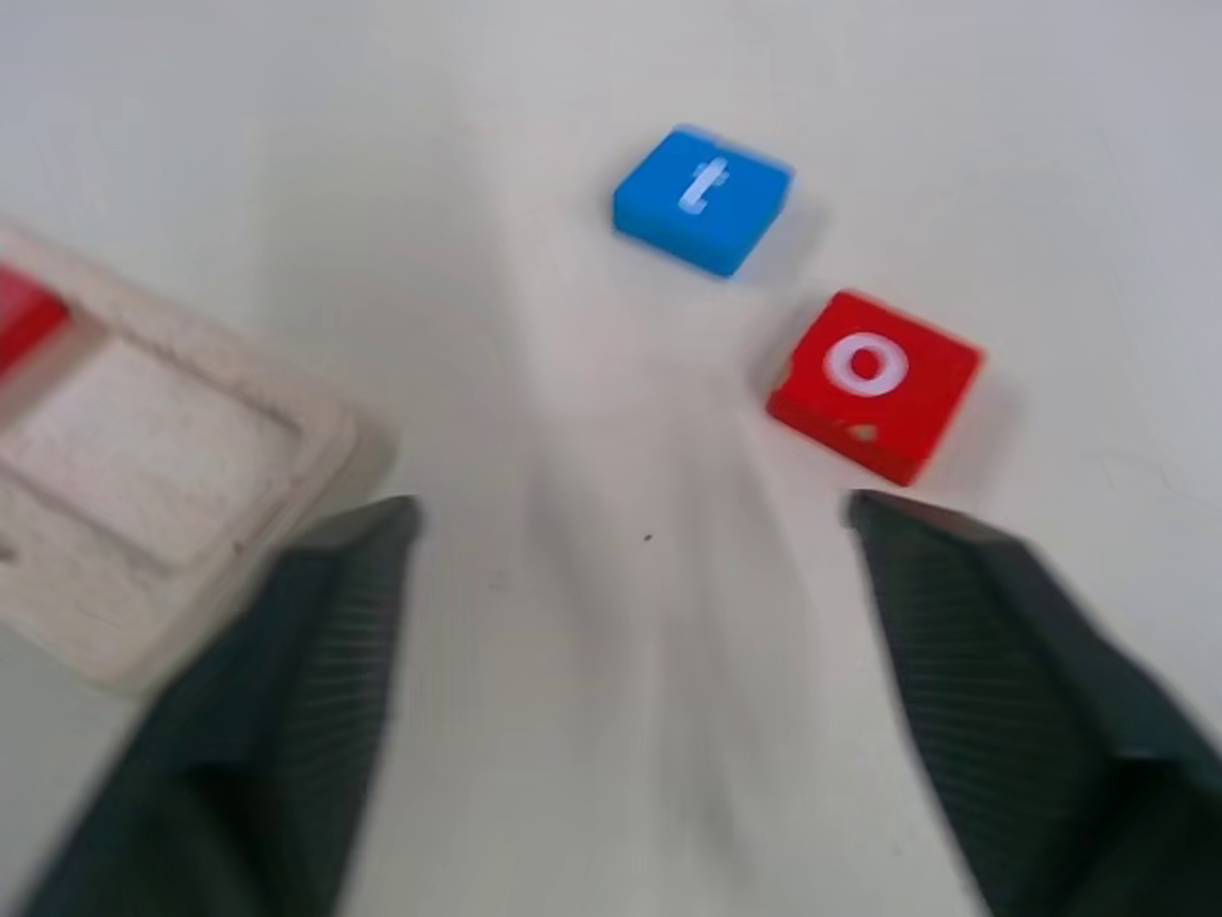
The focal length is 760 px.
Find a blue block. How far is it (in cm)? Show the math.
Pixel: (701, 199)
Opposite edges: (637, 168), (767, 227)
Size in the image = √((767 − 637)² + (227 − 168)²) = 143 px
Actual size ≈ 3.3 cm
Depth = focal length × actual size / size in the image = 760 × 3.3 / 143 = 17.5 cm
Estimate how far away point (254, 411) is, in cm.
14.5
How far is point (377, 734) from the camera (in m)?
0.08
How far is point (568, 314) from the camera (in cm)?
16.4
